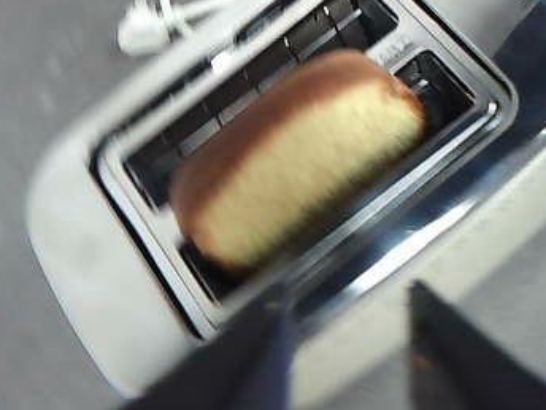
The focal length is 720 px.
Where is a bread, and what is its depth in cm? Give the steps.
Pixel: (342, 118)
Endpoints: (188, 236), (394, 77)
Apparent size = √((394 - 188)² + (236 - 77)²) = 260 px
Real size ≈ 10.6 cm
Depth = focal length · real size / apparent size = 720 · 10.6 / 260 = 29.4 cm
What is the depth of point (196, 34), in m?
0.34
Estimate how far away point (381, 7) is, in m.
0.33
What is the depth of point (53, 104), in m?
0.57
